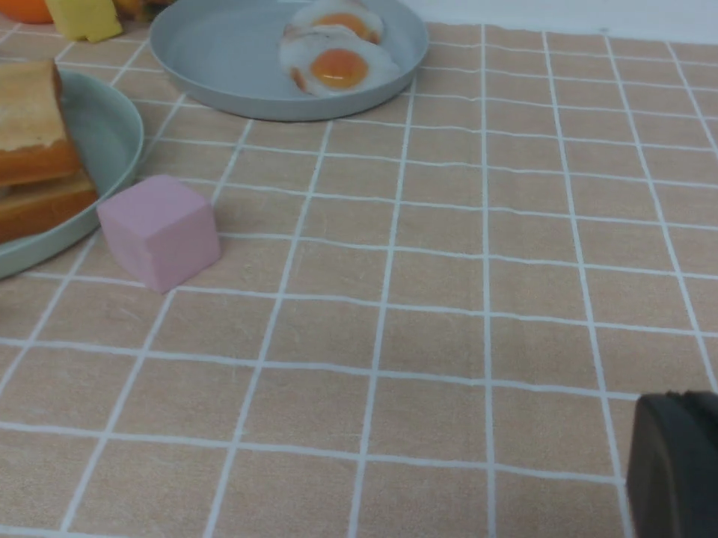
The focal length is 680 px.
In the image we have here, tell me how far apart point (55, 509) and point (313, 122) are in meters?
0.266

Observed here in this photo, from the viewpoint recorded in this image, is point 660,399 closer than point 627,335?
Yes

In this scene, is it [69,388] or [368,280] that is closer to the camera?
[69,388]

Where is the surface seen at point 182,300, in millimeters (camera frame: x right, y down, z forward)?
(-79, 14, 313)

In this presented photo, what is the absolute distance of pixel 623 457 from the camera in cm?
25.3

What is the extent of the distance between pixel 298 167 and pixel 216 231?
3.47 inches

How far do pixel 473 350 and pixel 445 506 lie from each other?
74 millimetres

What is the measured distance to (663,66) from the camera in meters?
0.490

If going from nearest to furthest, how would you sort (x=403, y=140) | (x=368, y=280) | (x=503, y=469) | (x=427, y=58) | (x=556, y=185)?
1. (x=503, y=469)
2. (x=368, y=280)
3. (x=556, y=185)
4. (x=403, y=140)
5. (x=427, y=58)

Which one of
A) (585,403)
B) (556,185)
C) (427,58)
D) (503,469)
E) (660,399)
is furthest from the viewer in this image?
(427,58)

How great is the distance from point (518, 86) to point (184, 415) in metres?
0.324

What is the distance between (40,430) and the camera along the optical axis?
0.264 m

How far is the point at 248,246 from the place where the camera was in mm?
341

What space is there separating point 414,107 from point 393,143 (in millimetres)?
45

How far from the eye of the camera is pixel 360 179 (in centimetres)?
38.5

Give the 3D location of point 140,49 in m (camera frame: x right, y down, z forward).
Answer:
(-0.152, -0.154, 0.493)

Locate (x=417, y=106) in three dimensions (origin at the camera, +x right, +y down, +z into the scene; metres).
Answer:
(0.038, -0.106, 0.444)

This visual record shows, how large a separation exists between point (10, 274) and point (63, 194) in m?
0.044

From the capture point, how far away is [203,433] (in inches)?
10.34

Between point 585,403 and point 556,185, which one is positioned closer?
point 585,403

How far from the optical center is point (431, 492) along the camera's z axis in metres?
0.243

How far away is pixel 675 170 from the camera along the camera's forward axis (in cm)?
39.3

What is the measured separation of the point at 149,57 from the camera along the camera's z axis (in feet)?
1.593
